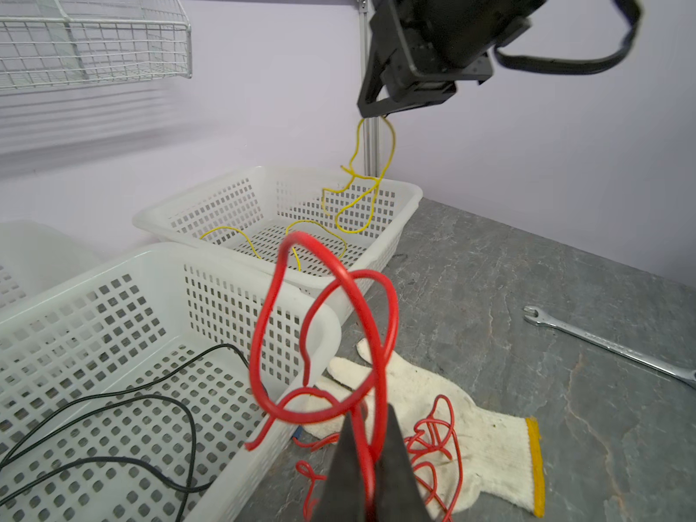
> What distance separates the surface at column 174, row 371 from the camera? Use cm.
31.6 cm
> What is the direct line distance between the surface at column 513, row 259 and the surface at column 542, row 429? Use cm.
26.7 cm
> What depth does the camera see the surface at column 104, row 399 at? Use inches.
11.9 in
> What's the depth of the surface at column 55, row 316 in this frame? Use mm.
279 mm
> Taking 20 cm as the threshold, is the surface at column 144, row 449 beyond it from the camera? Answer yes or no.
yes
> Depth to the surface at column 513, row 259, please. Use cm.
46.1 cm
